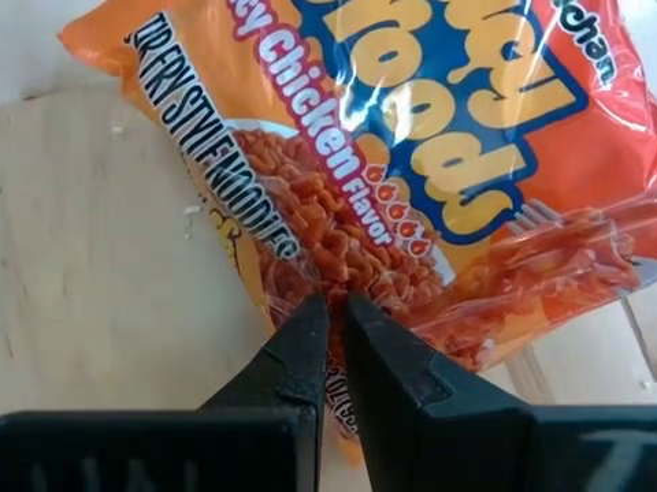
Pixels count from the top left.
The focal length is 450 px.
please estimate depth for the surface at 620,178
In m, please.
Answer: ~0.099 m.
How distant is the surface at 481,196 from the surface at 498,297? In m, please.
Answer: ~0.022 m.
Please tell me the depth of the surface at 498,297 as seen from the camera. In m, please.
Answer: ~0.097 m.
